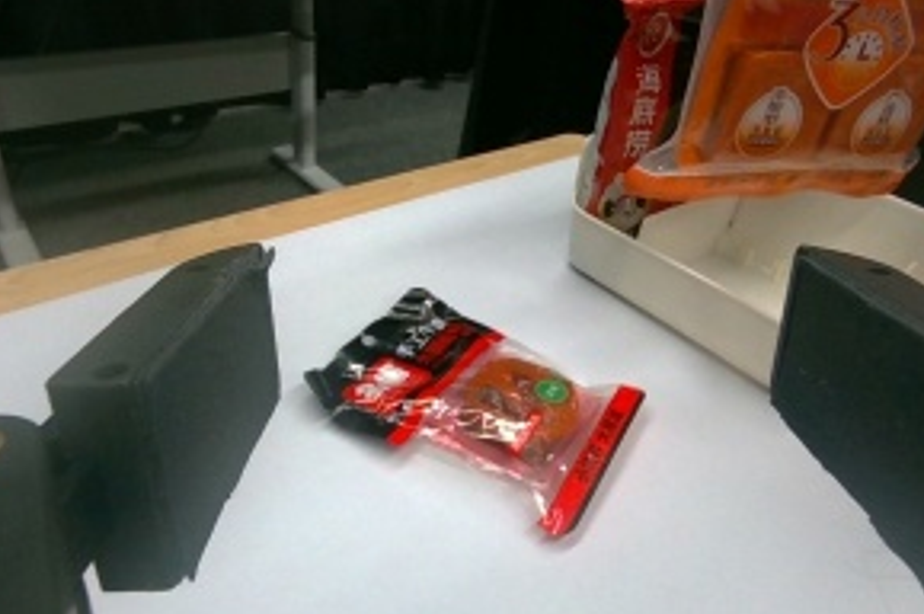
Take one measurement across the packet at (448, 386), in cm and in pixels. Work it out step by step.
Actual size ≈ 15.3 cm
Edges: (357, 338), (606, 469)
Apparent size = √((606 - 357)² + (469 - 338)²) = 281 px
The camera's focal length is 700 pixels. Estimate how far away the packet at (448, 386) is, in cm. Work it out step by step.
Distance from the camera = focal length · actual size / apparent size = 700 · 15.3 / 281 = 38.1 cm
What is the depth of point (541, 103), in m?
1.593
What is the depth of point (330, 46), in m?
2.382
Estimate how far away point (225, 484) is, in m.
0.086
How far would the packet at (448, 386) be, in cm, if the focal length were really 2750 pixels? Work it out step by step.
Distance from the camera = focal length · actual size / apparent size = 2750 · 15.3 / 281 = 149.7 cm
